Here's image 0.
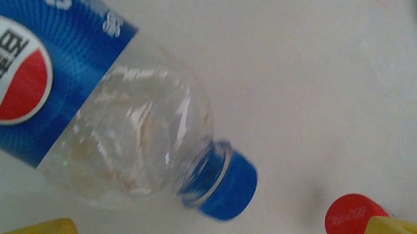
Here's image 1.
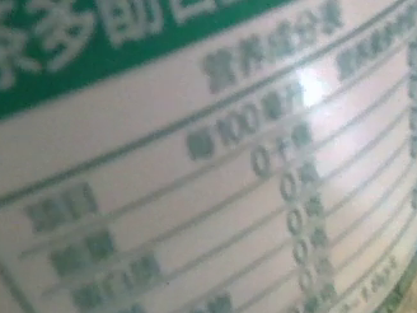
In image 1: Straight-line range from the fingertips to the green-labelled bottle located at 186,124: 2.2 inches.
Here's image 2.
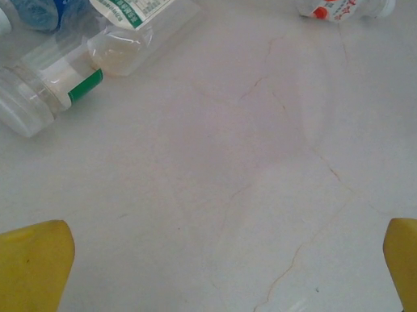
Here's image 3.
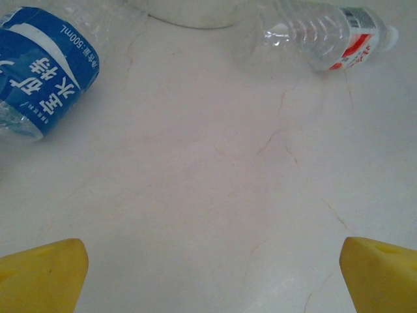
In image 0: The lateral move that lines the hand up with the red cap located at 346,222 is 2.5 inches to the right.
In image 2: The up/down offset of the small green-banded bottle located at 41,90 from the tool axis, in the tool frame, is 0.3 inches up.
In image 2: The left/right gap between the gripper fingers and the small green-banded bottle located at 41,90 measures 4.2 inches to the left.
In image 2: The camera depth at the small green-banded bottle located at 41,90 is 7.2 inches.
